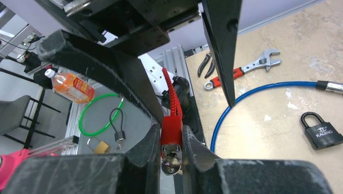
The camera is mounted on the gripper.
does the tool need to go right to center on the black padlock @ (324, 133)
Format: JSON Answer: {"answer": true}
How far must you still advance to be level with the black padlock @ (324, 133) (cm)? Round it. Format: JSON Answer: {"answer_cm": 13}
